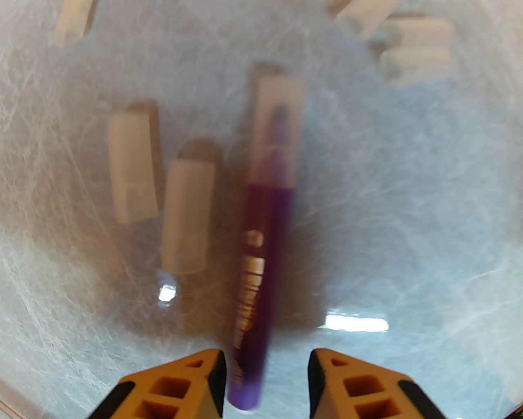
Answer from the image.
| the purple marker at pixel (262, 266) offset from gripper (L/R) (millimeters; count right as positive) | 7 |
| required lateral move for the translucent cap at pixel (278, 126) | right |
| the translucent cap at pixel (278, 126) forward distance from tips along the gripper's axis (millimeters) | 34 |
| the purple marker at pixel (262, 266) depth along approach from the fingertips (millimeters) | 15 |
